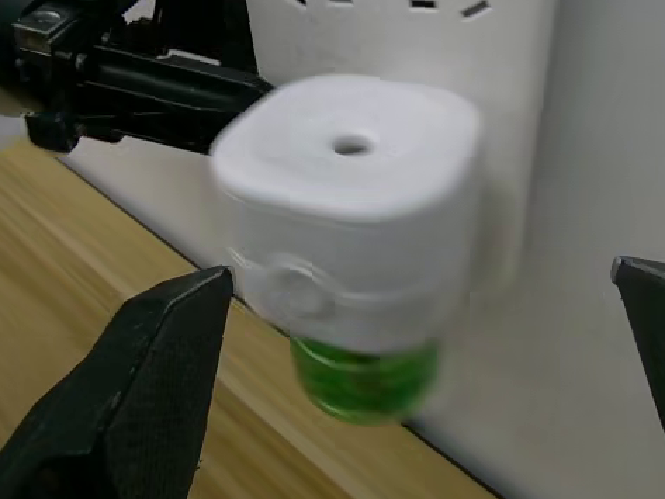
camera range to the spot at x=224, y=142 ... 0.12 meters
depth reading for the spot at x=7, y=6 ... 0.15 meters
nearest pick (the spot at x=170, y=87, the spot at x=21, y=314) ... The spot at x=170, y=87
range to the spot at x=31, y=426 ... 0.06 meters
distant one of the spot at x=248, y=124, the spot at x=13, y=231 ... The spot at x=13, y=231
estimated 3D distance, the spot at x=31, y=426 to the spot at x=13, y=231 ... 0.45 meters
